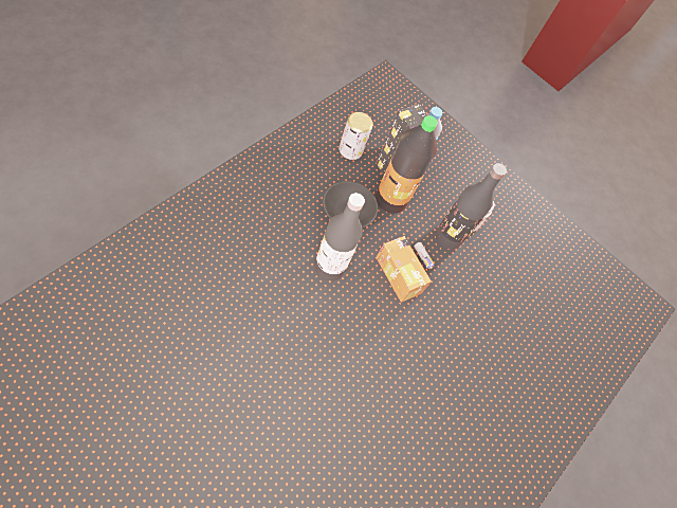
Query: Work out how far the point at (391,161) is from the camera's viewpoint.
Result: 1.33 meters.
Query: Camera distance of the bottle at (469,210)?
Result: 1.28 meters.
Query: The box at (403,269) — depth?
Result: 1.30 meters.
